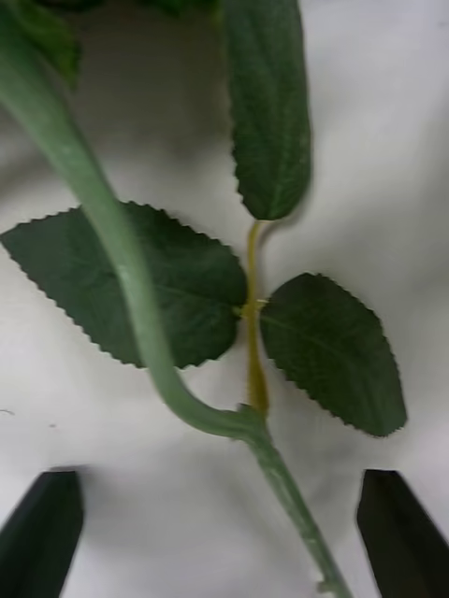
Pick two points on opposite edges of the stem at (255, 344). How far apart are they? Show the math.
Physical size: about 4.8 cm
Opposite edges: (251, 228), (258, 410)
Size in the image = sqrt((258 - 251)^2 + (410 - 228)^2) = 182 px
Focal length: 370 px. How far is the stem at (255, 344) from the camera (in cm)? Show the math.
Distance = focal length * physical size / size in the image = 370 * 4.8 / 182 = 9.8 cm
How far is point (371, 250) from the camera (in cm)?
9.5
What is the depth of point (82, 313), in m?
0.085
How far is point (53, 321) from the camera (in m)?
0.091
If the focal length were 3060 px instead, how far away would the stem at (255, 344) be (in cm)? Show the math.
Distance = focal length * physical size / size in the image = 3060 * 4.8 / 182 = 80.7 cm
